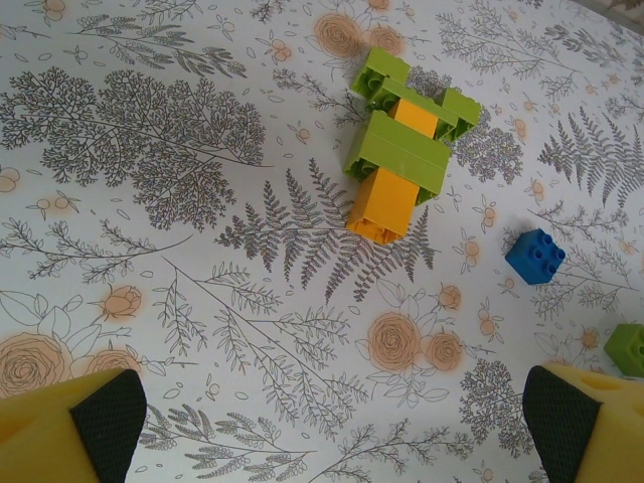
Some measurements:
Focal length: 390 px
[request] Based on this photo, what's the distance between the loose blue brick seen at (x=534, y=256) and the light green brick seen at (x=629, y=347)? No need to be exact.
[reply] 5 inches
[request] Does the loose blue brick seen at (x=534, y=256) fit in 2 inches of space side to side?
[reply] yes
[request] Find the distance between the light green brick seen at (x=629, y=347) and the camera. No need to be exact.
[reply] 12 inches
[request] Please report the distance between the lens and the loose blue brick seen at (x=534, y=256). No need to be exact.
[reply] 12 inches
